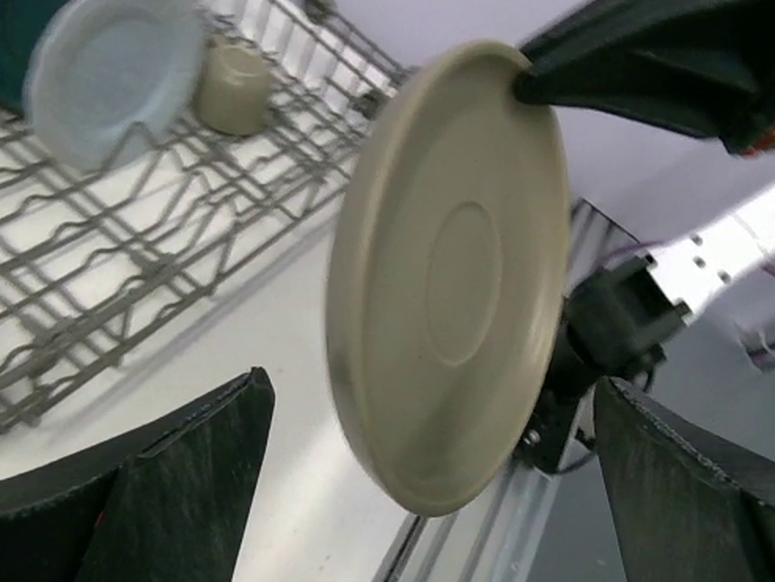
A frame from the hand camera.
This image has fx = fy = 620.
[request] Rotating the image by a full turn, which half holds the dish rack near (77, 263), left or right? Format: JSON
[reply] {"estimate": "left"}
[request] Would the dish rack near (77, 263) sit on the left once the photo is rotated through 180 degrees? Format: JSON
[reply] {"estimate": "no"}
